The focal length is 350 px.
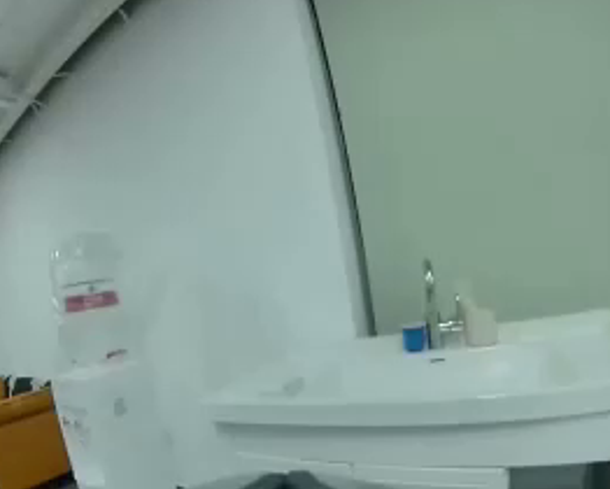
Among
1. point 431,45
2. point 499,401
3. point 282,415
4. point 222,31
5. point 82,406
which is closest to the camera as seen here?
point 499,401

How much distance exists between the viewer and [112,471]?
3.201ft

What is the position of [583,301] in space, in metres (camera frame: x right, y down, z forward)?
(0.880, 0.151, 0.953)

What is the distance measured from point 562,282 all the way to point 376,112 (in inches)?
33.78

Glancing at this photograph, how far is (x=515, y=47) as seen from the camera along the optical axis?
107.5cm

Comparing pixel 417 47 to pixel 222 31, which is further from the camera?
pixel 222 31

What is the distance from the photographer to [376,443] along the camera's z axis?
23.62 inches

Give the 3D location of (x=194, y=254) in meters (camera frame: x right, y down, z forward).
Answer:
(-0.467, 0.038, 1.446)

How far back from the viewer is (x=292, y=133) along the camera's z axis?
1261 millimetres

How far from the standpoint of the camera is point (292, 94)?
127.0 cm

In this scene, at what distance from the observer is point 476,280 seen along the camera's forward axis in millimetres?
1095

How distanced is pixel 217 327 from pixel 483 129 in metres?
1.221

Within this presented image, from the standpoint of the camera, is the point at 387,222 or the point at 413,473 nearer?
the point at 413,473

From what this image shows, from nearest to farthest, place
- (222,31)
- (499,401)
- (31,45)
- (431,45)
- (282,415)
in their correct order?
(499,401) < (282,415) < (431,45) < (222,31) < (31,45)

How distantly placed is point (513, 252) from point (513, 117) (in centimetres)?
44.4

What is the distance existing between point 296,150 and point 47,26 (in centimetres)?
206.9

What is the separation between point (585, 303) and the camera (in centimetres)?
94.9

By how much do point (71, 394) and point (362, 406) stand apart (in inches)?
41.05

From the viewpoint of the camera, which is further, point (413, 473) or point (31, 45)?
point (31, 45)

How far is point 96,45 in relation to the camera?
194.8 centimetres

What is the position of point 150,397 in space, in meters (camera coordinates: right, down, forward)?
(-0.590, 0.571, 1.176)

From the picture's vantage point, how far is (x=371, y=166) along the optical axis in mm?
1280

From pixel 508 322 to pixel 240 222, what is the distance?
1008 millimetres
